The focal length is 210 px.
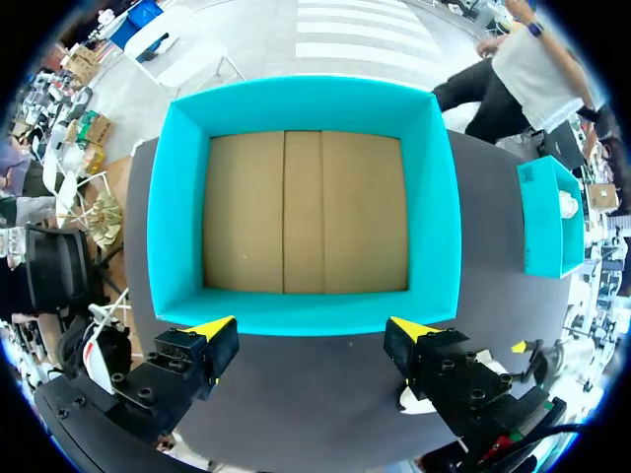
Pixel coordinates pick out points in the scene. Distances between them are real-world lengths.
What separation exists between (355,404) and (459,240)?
38.4 cm

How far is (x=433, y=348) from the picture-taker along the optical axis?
2.46 inches

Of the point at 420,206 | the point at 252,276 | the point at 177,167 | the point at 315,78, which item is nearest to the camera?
the point at 315,78

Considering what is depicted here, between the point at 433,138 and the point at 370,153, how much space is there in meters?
0.13

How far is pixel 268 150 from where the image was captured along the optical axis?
1.076 ft

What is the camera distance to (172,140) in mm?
218

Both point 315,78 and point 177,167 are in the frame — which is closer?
point 315,78

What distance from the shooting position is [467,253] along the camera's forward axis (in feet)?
1.12

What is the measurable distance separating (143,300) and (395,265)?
0.52 metres

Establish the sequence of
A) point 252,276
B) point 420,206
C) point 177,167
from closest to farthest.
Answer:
point 177,167 → point 420,206 → point 252,276

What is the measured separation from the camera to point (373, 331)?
0.20m

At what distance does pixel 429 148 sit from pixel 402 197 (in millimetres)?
109

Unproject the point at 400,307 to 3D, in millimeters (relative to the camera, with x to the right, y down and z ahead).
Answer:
(116, 88, 249)

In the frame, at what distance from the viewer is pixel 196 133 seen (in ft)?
0.91

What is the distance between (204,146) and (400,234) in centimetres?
37.9

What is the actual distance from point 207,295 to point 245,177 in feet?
0.67

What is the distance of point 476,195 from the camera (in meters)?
0.34

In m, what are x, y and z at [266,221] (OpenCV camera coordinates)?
(-0.075, -0.033, 0.329)

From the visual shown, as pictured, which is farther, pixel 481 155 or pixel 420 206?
pixel 481 155

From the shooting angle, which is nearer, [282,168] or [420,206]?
[420,206]

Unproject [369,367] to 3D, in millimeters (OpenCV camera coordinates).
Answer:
(107, 241, 339)

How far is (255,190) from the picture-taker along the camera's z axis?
328 mm

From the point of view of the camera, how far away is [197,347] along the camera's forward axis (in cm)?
6.8
